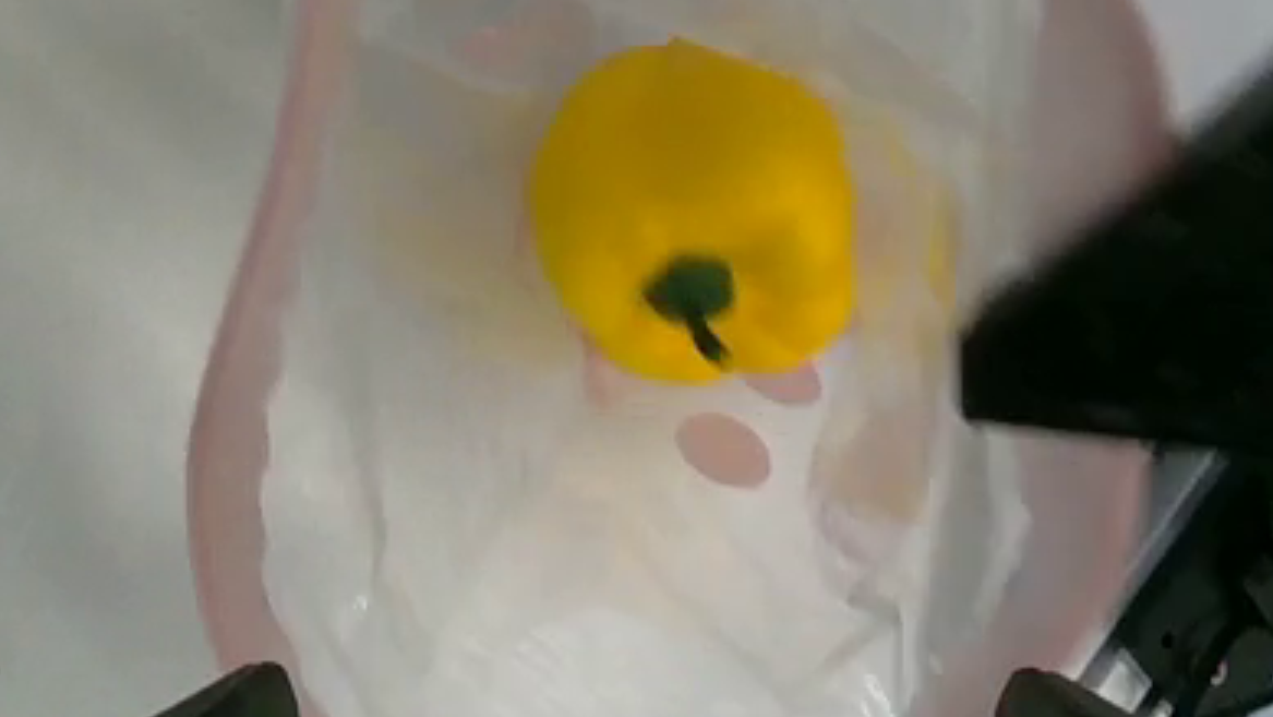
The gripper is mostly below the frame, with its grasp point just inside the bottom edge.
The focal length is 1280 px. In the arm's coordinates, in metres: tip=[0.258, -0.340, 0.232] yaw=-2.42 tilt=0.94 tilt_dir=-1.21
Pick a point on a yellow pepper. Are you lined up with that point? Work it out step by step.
Yellow pepper: at (692, 207)
Going straight down, the gripper lands at: (312, 593)
Gap right in the picture ≈ 0.071 m
Gap up in the picture ≈ 0.093 m
Picture right, in the arm's axes = (cos(yaw), sin(yaw)) = (cos(-2.42), sin(-2.42)) = (-0.751, -0.661)
Picture up, in the arm's axes = (-sin(yaw), cos(yaw)) = (0.661, -0.751)
Move = gap right * picture right + gap up * picture up = 0.071 * (-0.751, -0.661) + 0.093 * (0.661, -0.751) = (0.008, -0.117) m
New position = tip + move = (0.258, -0.340) + (0.008, -0.117) = (0.266, -0.457) m
Length of the move = sqrt(0.008^2 + (-0.117)^2) = 0.117 m
Lined up (within 0.02 m)? 0.117 >= 0.02, so no
